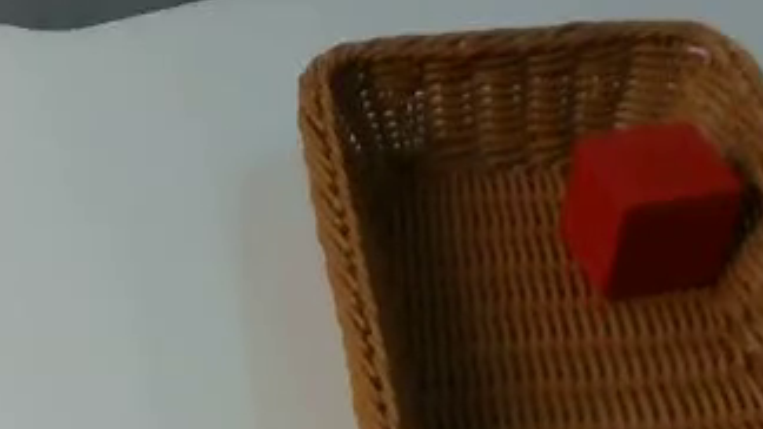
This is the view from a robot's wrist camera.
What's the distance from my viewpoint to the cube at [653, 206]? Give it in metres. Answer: Approximately 0.586 metres.
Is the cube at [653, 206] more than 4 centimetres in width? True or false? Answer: True.
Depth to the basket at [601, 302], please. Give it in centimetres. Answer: Approximately 61.5 centimetres.
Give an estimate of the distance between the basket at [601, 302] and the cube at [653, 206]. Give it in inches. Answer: Approximately 1.9 inches.
